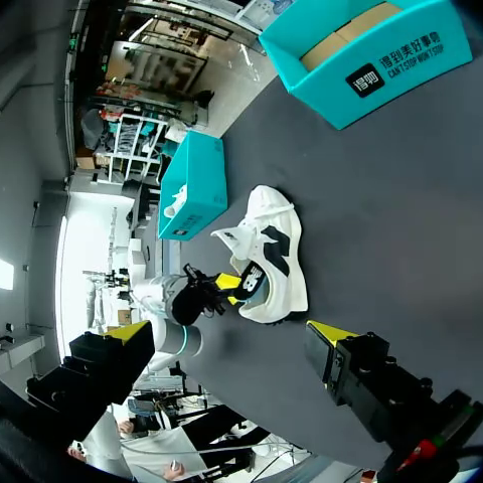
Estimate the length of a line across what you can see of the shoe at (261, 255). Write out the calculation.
True size ≈ 13.4 cm
Edges: (232, 266), (298, 243)
Apparent size = √((298 − 232)² + (266 − 243)²) = 70 px
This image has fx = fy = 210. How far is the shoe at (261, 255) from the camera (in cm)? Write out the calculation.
Distance from the camera = focal length × true size / apparent size = 210 × 13.4 / 70 = 40.2 cm
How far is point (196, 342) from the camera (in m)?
0.551
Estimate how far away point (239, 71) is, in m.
2.291
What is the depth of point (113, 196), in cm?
453.9
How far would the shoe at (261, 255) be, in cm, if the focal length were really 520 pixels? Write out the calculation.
Distance from the camera = focal length × true size / apparent size = 520 × 13.4 / 70 = 99.5 cm
